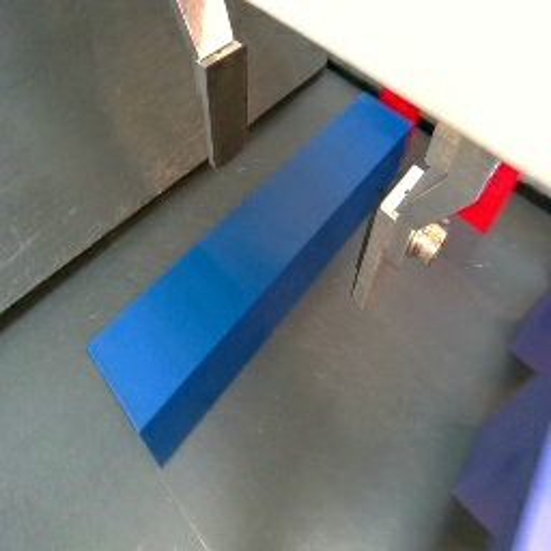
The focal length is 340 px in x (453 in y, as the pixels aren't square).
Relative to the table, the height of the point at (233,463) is 0.0 cm.
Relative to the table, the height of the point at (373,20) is 12.7 cm.
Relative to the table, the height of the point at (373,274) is 5.2 cm.
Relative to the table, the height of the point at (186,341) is 3.6 cm.
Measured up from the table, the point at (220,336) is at 3.6 cm.
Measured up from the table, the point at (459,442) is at 0.0 cm.
